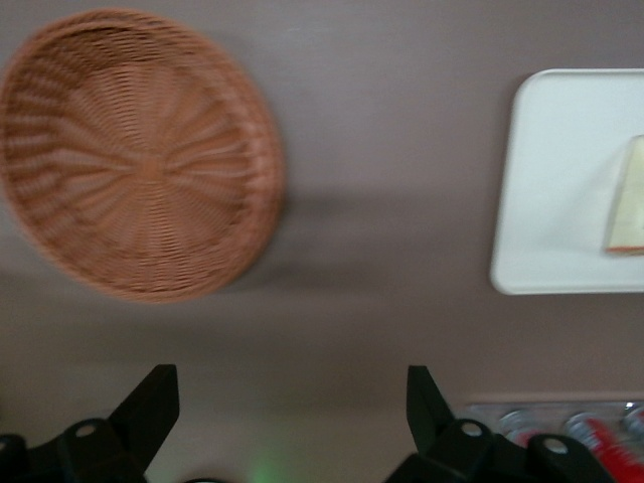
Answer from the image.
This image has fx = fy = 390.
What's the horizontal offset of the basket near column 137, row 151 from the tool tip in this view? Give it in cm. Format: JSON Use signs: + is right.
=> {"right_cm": -19.3}
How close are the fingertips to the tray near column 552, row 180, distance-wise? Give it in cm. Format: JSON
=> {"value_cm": 42.9}
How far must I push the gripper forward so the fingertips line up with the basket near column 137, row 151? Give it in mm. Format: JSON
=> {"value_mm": 289}
